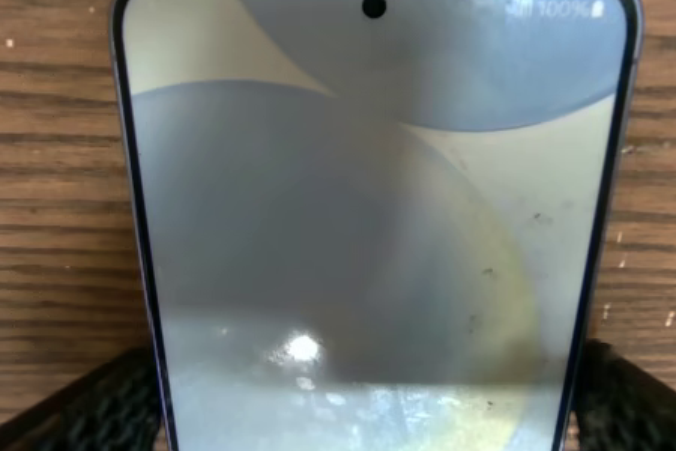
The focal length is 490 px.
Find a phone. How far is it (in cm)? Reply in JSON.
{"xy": [373, 107], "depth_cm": 7.4}
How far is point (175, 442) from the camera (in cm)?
9.4
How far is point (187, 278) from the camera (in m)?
0.083
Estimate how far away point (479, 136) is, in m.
0.076
